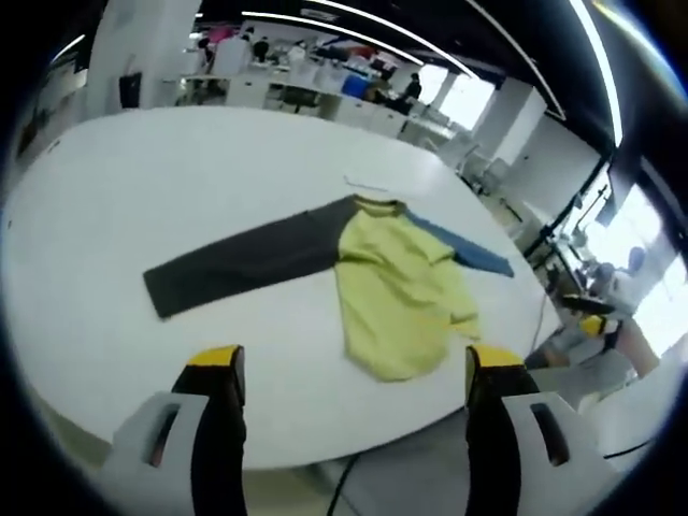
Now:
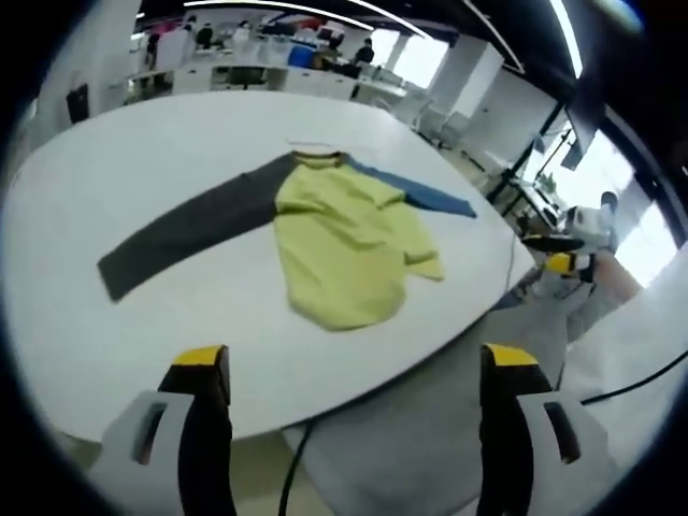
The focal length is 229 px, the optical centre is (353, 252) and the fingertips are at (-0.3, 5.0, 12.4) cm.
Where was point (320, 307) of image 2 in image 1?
[373, 358]
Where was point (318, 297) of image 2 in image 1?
[372, 348]
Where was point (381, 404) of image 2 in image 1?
[415, 449]
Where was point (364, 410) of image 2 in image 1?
[400, 453]
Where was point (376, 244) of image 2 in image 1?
[428, 303]
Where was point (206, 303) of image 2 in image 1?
[263, 340]
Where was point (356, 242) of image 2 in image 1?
[410, 299]
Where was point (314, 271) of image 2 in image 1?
[369, 323]
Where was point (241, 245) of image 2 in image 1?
[300, 287]
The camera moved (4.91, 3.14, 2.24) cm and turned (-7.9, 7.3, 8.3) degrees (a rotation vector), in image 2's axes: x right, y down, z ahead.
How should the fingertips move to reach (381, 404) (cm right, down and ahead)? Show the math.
In image 1: (415, 449)
Lens distortion: too large to triangulate
Estimated depth ≈ 23.7 cm
Right of the camera ≈ 3.5 cm
Down from the camera ≈ 19.0 cm
From the fingertips = (right, down, depth) − fingertips = (3.5, 19.0, 23.7) − (-0.3, 5.0, 12.4) = (3.8, 14.0, 11.3) cm
Would closing now pinch that exact spot? no
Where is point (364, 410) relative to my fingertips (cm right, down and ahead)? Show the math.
In image 1: (400, 453)
Lens distortion: too large to triangulate
Estimated depth ≈ 22.6 cm
Right of the camera ≈ 1.4 cm
Down from the camera ≈ 18.9 cm
From the fingertips = (right, down, depth) − fingertips = (1.4, 18.9, 22.6) − (-0.3, 5.0, 12.4) = (1.7, 13.9, 10.2) cm
Would closing now pinch that exact spot? no
